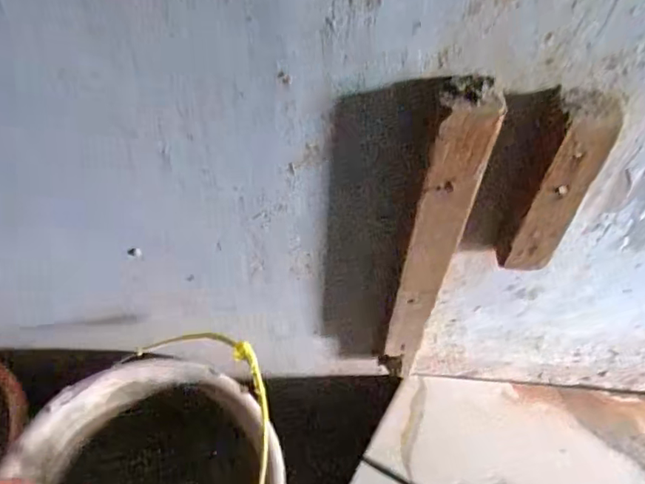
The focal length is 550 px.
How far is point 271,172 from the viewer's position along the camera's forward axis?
15.62 inches

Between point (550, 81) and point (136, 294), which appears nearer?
point (550, 81)

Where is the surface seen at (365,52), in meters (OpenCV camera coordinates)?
(0.025, -0.109, 0.318)

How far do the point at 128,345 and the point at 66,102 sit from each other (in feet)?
1.06

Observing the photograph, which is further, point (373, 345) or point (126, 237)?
point (373, 345)

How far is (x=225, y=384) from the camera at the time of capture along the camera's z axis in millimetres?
611

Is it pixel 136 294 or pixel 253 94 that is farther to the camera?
pixel 136 294

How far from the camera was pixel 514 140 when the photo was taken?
1.186ft

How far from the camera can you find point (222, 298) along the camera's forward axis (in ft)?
1.75

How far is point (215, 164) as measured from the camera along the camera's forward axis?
39.7cm

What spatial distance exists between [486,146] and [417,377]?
34.9cm

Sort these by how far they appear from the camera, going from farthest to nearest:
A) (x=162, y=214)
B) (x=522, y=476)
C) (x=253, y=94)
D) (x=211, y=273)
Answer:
(x=522, y=476)
(x=211, y=273)
(x=162, y=214)
(x=253, y=94)

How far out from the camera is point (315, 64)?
0.32 meters

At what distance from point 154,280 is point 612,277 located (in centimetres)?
40.4

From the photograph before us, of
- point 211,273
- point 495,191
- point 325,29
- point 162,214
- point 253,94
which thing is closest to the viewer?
point 325,29

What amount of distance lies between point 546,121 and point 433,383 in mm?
355

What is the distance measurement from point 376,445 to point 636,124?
396 mm

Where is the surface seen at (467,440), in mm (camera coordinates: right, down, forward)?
(152, 209, 580)

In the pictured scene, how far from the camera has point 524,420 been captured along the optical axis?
0.59 metres

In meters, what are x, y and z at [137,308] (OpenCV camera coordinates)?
(-0.185, 0.066, 0.553)

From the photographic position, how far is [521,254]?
1.361 feet

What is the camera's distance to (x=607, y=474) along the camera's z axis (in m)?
0.56

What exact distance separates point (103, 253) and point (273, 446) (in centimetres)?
26.9
